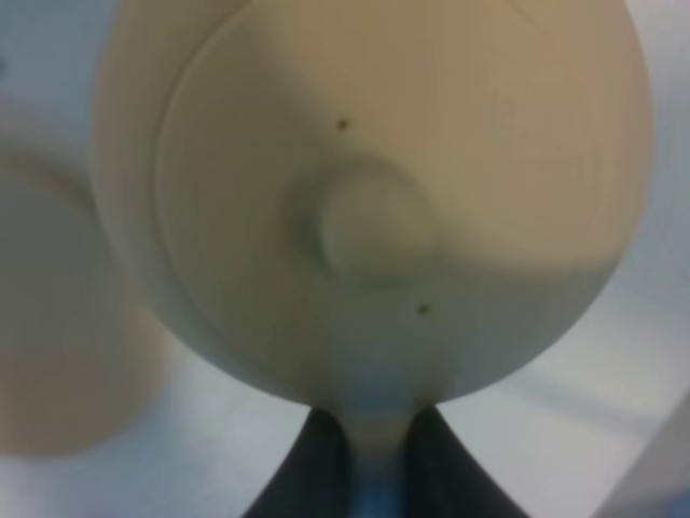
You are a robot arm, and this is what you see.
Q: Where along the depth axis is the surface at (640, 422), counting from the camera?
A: Roughly 23.1 cm
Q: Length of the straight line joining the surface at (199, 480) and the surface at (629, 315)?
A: Roughly 16.1 cm
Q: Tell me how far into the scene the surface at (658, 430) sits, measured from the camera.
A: Roughly 23.2 cm
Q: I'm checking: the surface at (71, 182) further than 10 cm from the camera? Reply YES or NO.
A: YES
